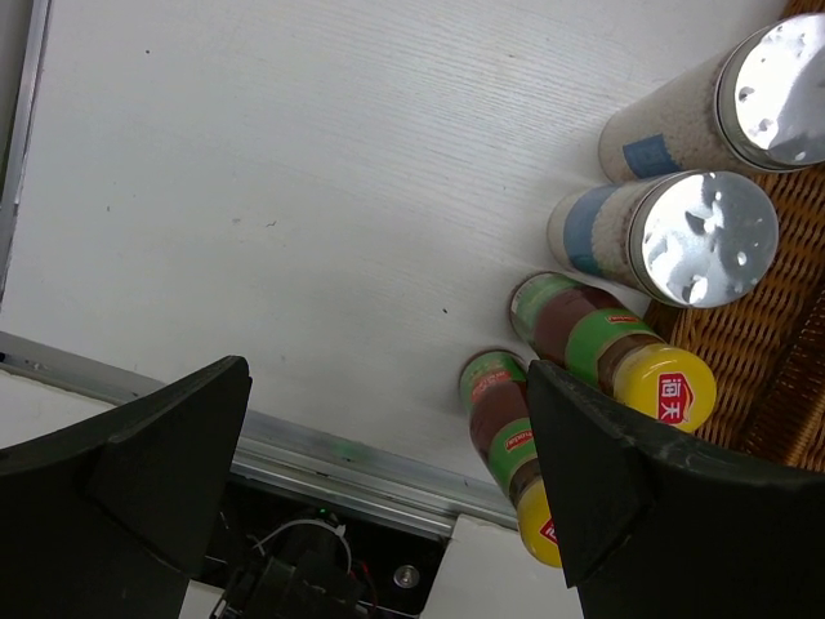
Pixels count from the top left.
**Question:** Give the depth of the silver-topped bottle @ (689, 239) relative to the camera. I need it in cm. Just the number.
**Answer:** 21

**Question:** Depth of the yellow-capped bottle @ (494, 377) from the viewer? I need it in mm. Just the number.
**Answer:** 301

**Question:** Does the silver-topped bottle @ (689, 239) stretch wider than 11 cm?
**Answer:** no

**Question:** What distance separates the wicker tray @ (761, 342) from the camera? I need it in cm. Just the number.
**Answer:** 36

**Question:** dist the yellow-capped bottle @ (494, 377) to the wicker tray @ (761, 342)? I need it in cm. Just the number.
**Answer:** 21

